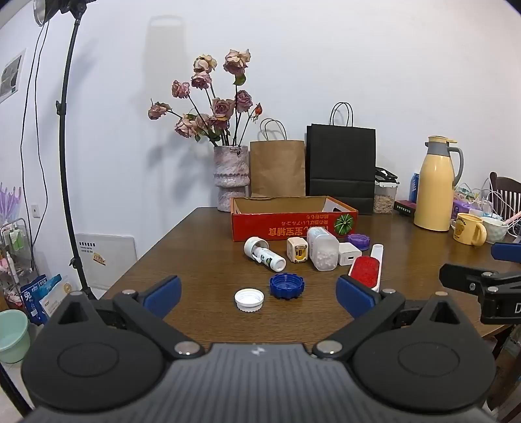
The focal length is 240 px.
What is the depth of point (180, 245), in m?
0.565
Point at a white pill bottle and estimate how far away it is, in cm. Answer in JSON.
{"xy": [264, 255], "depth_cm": 45.6}
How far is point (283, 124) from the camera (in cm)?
90.6
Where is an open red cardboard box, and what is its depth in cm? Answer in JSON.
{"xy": [293, 225], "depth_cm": 59.3}
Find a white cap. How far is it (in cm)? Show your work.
Location: (249, 299)
Opposite edges: (234, 300), (263, 300)
Apparent span = 263 - 234 = 29 px
Actual span ~ 4.1 cm
Distance from the camera = focal length * actual span / apparent span = 240 * 4.1 / 29 = 33.9 cm
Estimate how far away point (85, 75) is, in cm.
84.4
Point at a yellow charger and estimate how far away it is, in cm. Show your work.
Location: (297, 250)
Opposite edges: (297, 237), (297, 262)
Apparent span = 262 - 237 = 25 px
Actual span ~ 5.2 cm
Distance from the camera = focal length * actual span / apparent span = 240 * 5.2 / 25 = 49.9 cm
